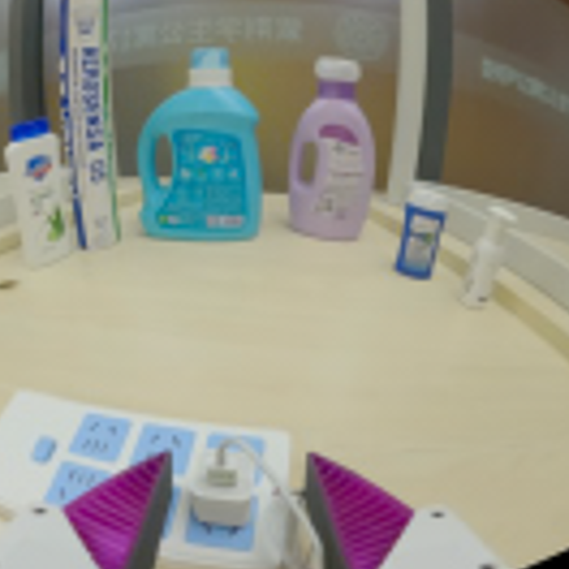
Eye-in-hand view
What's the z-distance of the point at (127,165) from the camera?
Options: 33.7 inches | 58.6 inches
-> 33.7 inches
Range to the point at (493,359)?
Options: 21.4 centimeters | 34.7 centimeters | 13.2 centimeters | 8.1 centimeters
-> 34.7 centimeters
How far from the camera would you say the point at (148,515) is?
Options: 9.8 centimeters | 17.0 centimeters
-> 9.8 centimeters
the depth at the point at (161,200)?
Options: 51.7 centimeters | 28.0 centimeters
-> 51.7 centimeters
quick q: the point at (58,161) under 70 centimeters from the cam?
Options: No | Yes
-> Yes
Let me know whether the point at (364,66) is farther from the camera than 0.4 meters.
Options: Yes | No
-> Yes
